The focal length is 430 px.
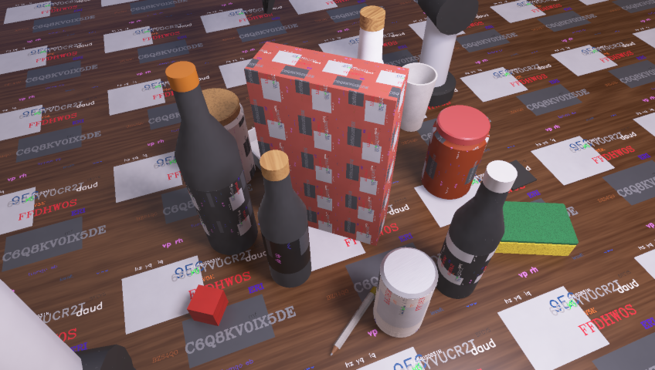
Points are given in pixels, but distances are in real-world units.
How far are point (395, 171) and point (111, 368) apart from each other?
19.98 inches

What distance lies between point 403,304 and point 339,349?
121 millimetres

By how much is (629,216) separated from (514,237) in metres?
0.223

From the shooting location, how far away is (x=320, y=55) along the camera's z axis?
49.3cm

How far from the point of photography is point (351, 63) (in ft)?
1.580

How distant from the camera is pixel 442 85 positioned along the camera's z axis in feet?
2.785

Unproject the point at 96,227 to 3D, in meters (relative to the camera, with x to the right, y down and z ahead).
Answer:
(-0.366, 0.068, 0.680)

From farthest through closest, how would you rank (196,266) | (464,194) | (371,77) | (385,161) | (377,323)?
(464,194)
(196,266)
(377,323)
(385,161)
(371,77)

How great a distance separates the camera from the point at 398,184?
730mm

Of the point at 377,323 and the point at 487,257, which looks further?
the point at 377,323

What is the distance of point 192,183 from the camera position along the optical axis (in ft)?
1.714

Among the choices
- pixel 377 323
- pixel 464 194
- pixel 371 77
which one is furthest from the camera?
pixel 464 194

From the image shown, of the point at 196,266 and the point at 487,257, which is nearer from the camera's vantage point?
the point at 487,257

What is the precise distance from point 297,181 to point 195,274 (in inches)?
8.00

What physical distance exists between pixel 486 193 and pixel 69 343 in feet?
1.810

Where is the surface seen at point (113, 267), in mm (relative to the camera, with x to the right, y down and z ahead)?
(-316, 122, 633)

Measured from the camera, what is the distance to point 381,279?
1.592 ft

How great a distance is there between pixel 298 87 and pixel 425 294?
0.267 m

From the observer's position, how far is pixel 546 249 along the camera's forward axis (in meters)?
0.624

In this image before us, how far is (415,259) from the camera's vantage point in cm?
49.7

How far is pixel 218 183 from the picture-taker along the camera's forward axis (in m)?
0.524

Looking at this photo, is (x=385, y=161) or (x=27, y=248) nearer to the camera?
(x=385, y=161)

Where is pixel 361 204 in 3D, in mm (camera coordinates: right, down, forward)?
(46, 27, 587)
